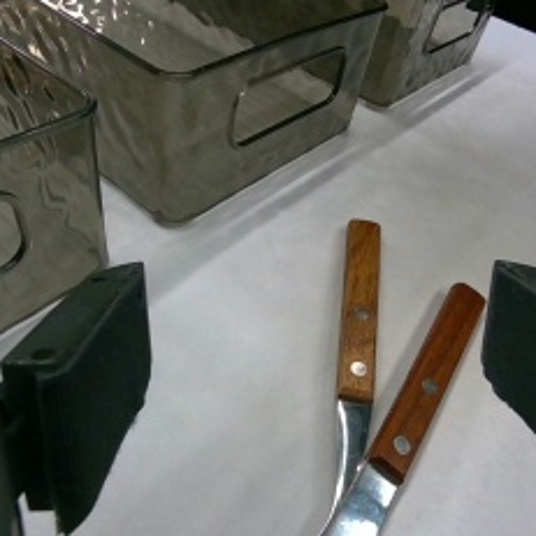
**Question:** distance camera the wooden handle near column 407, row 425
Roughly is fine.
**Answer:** 7 inches

